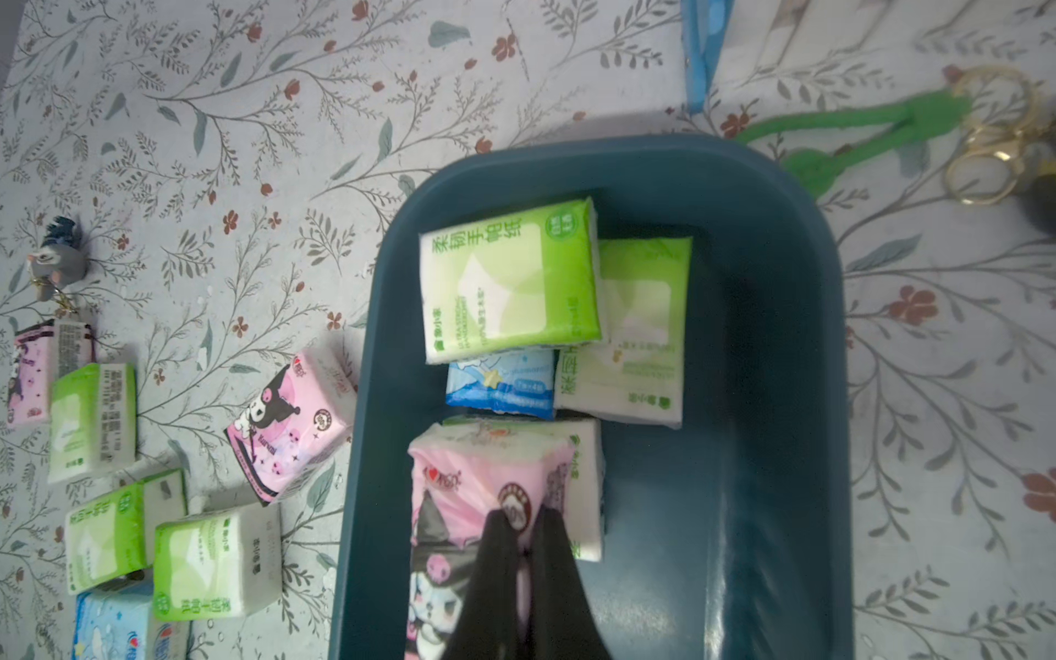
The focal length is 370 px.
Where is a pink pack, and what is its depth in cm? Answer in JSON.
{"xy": [291, 427], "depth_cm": 20.4}
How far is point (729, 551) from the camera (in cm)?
15.9
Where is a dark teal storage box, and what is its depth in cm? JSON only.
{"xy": [720, 576], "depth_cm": 16.0}
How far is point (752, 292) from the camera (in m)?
0.159
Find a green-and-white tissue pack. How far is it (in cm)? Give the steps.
Pixel: (507, 269)
Edges: (422, 294), (598, 269)
Span in the image = sqrt((598 - 422)**2 + (294 - 269)**2) = 178 px
True span ~ 7.1 cm
Distance = focal length * true span / span in the image = 370 * 7.1 / 178 = 14.8 cm
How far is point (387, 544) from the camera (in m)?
0.147
